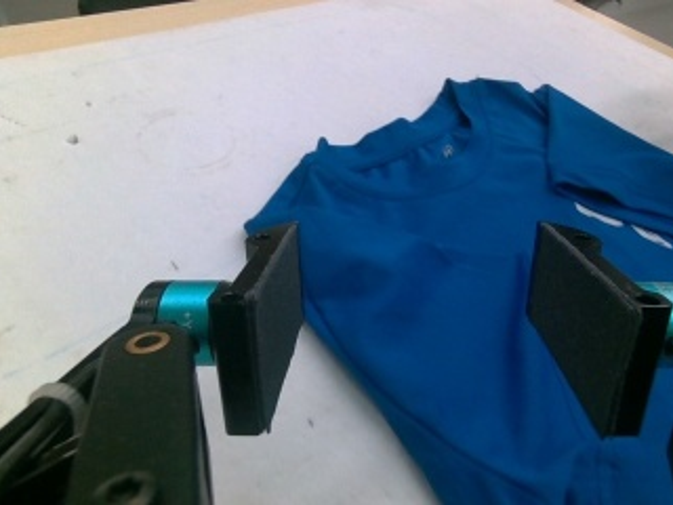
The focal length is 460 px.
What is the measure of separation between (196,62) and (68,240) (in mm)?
163

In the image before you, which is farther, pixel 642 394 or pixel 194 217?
pixel 194 217

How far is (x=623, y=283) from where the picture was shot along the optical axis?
76mm

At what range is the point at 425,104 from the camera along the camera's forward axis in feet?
1.02

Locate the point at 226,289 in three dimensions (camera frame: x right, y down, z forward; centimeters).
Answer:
(-1.9, 0.7, 8.3)

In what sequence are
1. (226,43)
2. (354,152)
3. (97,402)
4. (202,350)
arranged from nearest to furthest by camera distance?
(97,402)
(202,350)
(354,152)
(226,43)

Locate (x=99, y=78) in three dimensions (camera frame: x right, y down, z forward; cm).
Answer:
(-14.0, -10.4, 28.4)

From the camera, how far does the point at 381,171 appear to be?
254 millimetres

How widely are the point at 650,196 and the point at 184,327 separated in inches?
11.80

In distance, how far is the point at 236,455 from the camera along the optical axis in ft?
0.50

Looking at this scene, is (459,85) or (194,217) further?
(459,85)

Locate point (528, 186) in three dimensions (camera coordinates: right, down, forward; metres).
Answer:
(0.114, -0.039, 0.262)

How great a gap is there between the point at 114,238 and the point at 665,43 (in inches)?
122.67

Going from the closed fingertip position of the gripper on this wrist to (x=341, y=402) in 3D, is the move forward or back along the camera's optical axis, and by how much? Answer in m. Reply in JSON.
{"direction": "forward", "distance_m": 0.058}

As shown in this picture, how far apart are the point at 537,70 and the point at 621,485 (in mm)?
333

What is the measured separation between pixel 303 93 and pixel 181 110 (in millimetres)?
77

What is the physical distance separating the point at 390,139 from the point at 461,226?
7.2cm

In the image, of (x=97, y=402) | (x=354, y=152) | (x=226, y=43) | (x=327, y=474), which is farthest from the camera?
(x=226, y=43)

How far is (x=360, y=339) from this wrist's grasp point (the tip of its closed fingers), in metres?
0.07

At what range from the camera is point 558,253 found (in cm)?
9.4

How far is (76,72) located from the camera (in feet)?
0.94

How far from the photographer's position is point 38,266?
0.19 metres

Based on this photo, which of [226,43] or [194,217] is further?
[226,43]

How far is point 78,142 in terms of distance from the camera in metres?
0.24

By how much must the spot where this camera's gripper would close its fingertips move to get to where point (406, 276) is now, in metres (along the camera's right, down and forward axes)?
(0.011, 0.009, 0.088)

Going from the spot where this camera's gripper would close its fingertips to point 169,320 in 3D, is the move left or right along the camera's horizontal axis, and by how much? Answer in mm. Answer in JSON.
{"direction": "left", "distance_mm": 50}

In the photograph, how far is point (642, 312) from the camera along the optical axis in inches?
2.68
